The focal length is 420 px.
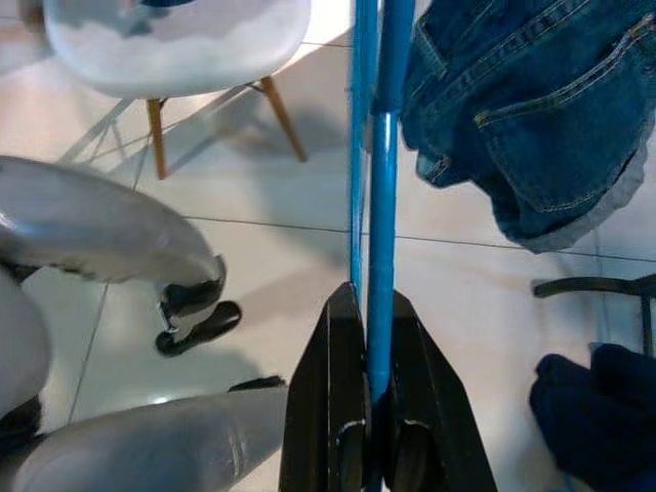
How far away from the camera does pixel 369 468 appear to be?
0.070 metres

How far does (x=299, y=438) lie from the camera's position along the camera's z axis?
6.5 cm

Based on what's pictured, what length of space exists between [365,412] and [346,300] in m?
0.027

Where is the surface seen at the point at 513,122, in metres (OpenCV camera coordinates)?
(0.129, -0.081, 0.289)

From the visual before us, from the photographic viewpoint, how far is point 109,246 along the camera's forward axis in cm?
40.7

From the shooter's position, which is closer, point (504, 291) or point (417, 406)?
point (417, 406)

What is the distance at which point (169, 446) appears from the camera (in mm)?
320

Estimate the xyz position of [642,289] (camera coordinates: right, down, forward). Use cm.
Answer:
(61.4, 9.8, 80.9)

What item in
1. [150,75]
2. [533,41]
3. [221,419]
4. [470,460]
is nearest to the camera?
[470,460]

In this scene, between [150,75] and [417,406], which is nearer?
[417,406]

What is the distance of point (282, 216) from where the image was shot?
94.7 cm

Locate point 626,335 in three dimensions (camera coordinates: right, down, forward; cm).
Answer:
(60.9, 19.5, 84.3)

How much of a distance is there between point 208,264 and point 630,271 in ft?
2.789

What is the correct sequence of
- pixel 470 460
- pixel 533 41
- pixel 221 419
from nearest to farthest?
1. pixel 470 460
2. pixel 533 41
3. pixel 221 419

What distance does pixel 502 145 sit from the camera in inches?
11.94

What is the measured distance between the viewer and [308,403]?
2.72 inches

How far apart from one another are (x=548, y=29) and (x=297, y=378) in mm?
258

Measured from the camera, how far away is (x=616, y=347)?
0.792m

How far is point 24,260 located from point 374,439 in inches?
16.18

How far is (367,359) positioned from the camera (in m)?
0.072

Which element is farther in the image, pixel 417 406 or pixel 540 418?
pixel 540 418

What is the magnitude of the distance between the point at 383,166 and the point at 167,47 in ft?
2.426

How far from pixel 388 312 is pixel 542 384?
893 millimetres
